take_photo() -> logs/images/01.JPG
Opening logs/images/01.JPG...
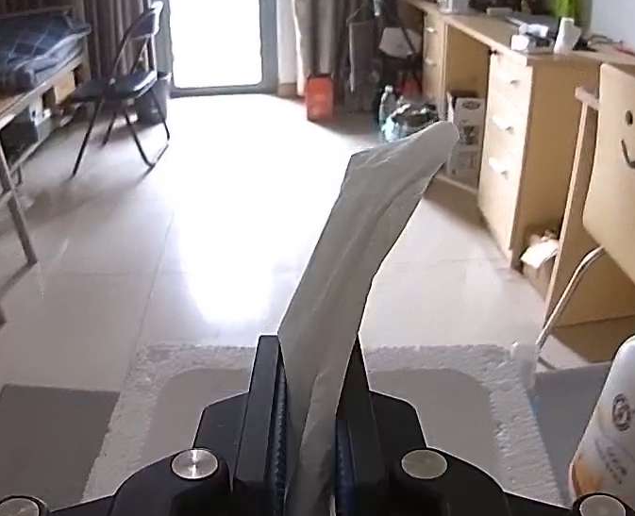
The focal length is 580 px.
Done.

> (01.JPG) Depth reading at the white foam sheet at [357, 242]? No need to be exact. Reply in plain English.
Maybe 11cm.
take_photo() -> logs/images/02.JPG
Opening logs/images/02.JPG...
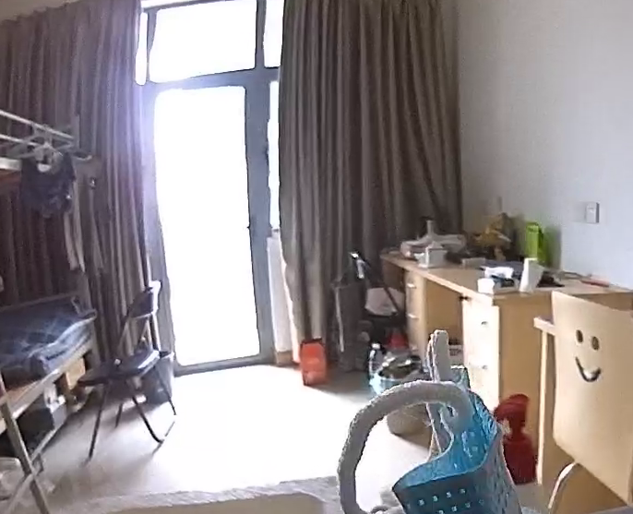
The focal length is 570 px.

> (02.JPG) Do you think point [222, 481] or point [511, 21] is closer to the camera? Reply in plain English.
Closer: point [222, 481]
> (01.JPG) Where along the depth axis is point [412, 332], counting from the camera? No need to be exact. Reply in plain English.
Somewhere near 174cm.
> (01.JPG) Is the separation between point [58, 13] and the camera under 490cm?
Yes
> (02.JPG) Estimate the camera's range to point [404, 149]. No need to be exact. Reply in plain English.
Roughly 386cm.
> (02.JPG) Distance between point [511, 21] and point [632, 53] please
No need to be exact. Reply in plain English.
About 121cm apart.
